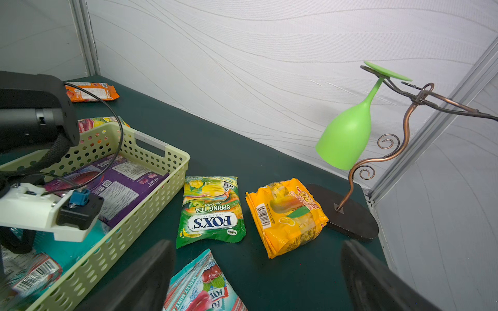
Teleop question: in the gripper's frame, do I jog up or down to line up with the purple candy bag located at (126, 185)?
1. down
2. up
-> 1. down
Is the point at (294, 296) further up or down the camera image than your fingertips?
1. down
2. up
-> 1. down
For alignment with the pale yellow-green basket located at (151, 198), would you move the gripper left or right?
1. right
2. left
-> 2. left
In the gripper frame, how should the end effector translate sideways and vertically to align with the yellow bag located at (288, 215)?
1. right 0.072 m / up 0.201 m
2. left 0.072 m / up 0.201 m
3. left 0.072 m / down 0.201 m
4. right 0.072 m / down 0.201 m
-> 4. right 0.072 m / down 0.201 m
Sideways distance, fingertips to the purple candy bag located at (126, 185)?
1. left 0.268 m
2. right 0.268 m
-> 1. left 0.268 m
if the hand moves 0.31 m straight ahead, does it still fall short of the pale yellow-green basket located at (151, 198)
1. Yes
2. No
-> 2. No
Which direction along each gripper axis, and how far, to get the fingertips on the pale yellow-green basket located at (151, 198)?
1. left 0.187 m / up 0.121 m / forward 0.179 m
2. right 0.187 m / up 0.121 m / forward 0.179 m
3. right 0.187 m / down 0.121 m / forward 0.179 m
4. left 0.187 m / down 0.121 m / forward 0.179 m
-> 4. left 0.187 m / down 0.121 m / forward 0.179 m
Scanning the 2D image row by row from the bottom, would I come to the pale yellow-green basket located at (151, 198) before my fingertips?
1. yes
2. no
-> 2. no
